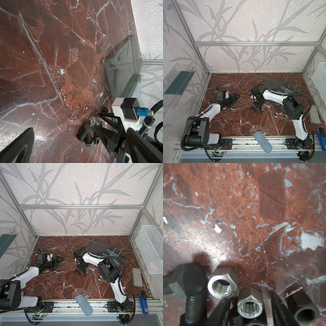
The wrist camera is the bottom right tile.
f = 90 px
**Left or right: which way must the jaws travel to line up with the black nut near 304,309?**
Right.

